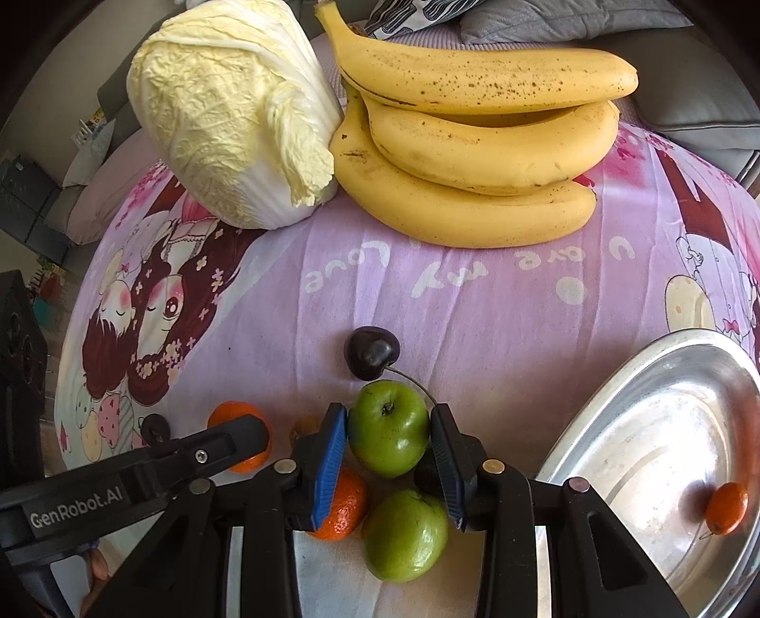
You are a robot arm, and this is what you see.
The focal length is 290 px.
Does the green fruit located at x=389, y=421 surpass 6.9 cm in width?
no

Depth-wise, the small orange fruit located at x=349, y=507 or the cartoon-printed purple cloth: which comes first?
the small orange fruit

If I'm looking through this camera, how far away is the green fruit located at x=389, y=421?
10.7 cm

